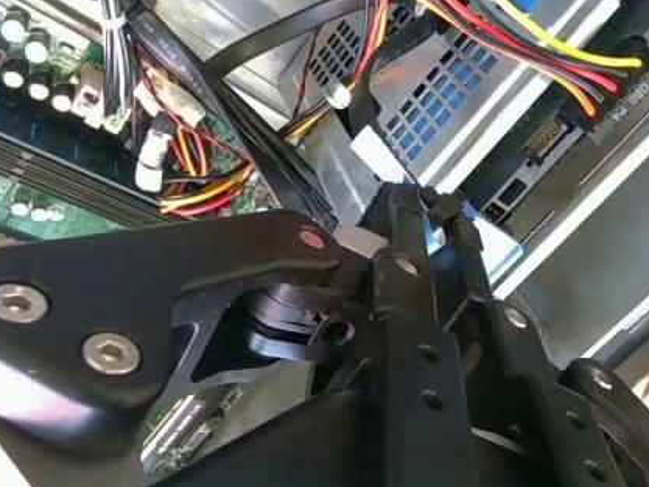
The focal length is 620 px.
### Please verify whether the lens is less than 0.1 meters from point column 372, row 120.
no

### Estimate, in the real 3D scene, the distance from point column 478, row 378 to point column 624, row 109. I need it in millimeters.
81

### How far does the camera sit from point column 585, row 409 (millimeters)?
92

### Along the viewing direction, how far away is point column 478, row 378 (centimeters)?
11.0

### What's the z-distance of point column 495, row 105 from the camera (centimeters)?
16.2

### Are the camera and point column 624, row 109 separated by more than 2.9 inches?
yes

